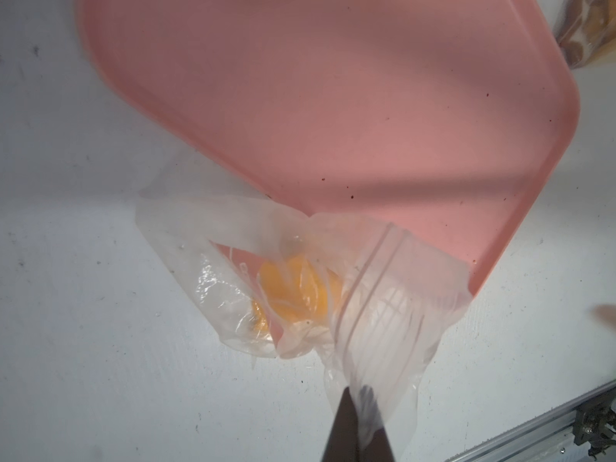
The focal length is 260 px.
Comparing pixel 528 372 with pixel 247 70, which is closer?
pixel 247 70

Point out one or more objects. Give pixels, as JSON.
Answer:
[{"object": "resealable bag", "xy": [374, 312]}]

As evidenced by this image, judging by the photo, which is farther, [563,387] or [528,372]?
[563,387]

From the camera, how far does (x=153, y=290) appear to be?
0.178 meters

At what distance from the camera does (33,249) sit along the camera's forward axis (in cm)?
16.1

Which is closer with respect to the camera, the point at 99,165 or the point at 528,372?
the point at 99,165

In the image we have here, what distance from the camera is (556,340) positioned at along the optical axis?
0.289 m

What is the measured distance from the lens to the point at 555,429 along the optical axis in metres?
0.332

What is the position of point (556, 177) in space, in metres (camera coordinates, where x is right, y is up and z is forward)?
(0.249, 0.051, 0.231)

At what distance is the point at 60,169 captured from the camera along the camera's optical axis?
6.17 inches

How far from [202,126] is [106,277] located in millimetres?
102

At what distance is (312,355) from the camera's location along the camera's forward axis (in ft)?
0.703

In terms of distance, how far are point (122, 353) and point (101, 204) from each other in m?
0.090

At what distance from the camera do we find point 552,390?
0.312 meters

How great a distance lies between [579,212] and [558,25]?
6.88 inches

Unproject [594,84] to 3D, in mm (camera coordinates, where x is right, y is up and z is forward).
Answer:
(271, 132, 219)

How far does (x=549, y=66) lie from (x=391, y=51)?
0.150m

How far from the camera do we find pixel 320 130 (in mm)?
177
